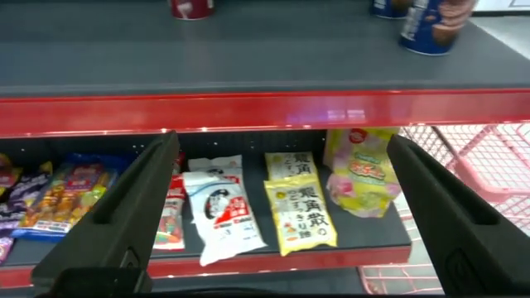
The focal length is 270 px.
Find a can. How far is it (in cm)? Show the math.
Location: (436, 16)
Edges: (408, 14), (458, 30)
Span in the image = sqrt((458 - 408)^2 + (30 - 14)^2) = 52 px
Actual span: about 5.9 cm
Distance from the camera = focal length * actual span / span in the image = 270 * 5.9 / 52 = 30.6 cm
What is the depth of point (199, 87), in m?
0.270
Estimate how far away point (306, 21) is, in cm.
41.4
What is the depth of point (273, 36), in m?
0.368
